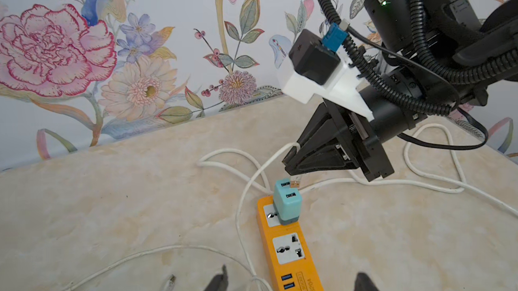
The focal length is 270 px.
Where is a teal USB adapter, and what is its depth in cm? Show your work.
Pixel: (286, 204)
Endpoints: (281, 180), (294, 222)
Span in pixels = sqrt((294 - 281)^2 + (222 - 180)^2) = 44 px
Actual span: about 5.5 cm
Depth = focal length * actual span / span in pixels = 270 * 5.5 / 44 = 33.8 cm
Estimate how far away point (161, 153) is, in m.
0.479
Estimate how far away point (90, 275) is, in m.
0.321
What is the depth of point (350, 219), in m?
0.410
